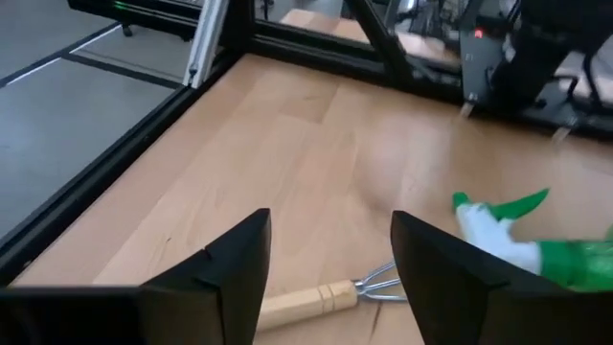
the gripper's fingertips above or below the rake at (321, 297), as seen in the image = above
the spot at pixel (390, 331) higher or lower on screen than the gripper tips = lower
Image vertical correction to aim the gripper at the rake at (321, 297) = down
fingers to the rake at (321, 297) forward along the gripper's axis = 0.06 meters
